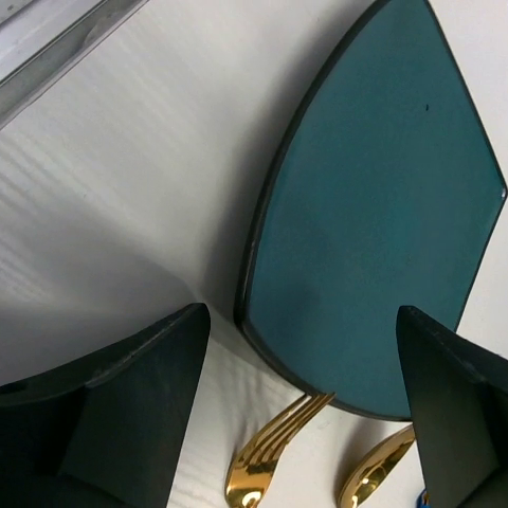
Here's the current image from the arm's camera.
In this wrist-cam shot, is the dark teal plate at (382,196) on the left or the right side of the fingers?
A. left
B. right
B
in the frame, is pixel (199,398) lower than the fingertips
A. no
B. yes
B
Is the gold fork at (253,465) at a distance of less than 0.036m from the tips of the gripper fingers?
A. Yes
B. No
B
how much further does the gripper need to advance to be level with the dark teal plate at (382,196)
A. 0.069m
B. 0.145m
A
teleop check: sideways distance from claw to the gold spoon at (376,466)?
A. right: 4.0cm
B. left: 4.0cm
A
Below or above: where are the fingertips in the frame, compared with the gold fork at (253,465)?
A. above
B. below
A
